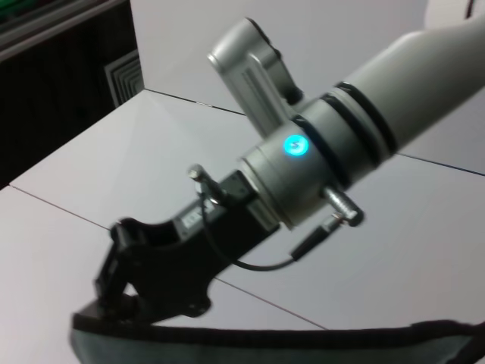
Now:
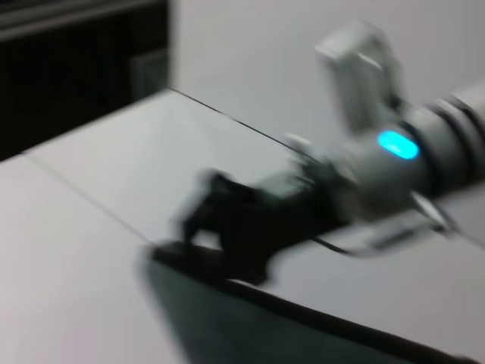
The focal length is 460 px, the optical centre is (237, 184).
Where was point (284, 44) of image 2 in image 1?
[242, 19]
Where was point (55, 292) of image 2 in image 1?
[61, 316]
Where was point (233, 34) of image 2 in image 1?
[190, 20]
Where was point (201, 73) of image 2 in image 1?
[168, 67]
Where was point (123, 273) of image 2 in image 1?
hidden
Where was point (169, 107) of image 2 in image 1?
[143, 108]
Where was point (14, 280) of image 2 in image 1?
[18, 313]
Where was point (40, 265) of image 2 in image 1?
[42, 292]
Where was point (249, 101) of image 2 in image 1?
[221, 85]
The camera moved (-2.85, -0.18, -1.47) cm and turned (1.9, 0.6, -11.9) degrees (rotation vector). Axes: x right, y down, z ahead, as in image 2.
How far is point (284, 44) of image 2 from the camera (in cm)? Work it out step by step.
Match in image 1: (242, 19)
Lens distortion: small
With the camera's turn undone = (242, 19) rotated by (-1.9, -0.6, 11.9) degrees = (269, 40)
Shift in x = 269 - 284 = -15 px
Pixels from centre = 269 - 237 = 32 px
Depth = (focal length × move right - pixels from centre × move ahead) / shift = (460 × (-2.85) - 32 × (-1.47)) / (-15) = (-1311 - (-47.04)) / (-15) = -1263.96 / (-15) = 84.3 cm
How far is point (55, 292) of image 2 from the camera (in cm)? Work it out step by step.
Match in image 1: (61, 316)
Lens distortion: small
With the camera's turn undone = (61, 316) rotated by (-1.9, -0.6, 11.9) degrees = (29, 293)
Shift in x = 29 - 55 = -26 px
Pixels from centre = 29 - 237 = -208 px
Depth = (focal length × move right - pixels from centre × move ahead) / shift = (460 × (-2.85) - (-208) × (-1.47)) / (-26) = (-1311 - 305.76) / (-26) = -1616.76 / (-26) = 62.2 cm
